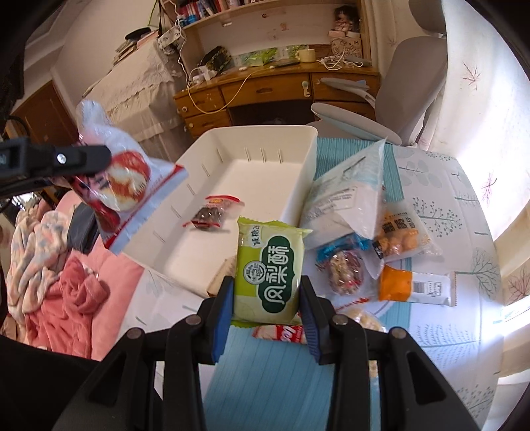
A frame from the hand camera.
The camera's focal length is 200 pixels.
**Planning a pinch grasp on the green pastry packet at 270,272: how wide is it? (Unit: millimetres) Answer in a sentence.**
For the green pastry packet at 270,272, the width is 37 millimetres.

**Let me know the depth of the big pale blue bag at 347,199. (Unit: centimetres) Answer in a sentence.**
The range from the camera to the big pale blue bag at 347,199 is 18.2 centimetres.

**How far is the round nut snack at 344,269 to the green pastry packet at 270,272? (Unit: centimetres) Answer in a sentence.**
The vector from the round nut snack at 344,269 to the green pastry packet at 270,272 has a length of 13.8 centimetres.

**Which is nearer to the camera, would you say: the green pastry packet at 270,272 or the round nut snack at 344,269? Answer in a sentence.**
Of the two, the green pastry packet at 270,272 and the round nut snack at 344,269, the one nearest the camera is the green pastry packet.

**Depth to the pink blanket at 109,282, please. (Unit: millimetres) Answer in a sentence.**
The depth of the pink blanket at 109,282 is 488 millimetres.

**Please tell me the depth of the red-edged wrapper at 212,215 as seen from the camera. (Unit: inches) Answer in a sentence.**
The red-edged wrapper at 212,215 is at a depth of 13.0 inches.

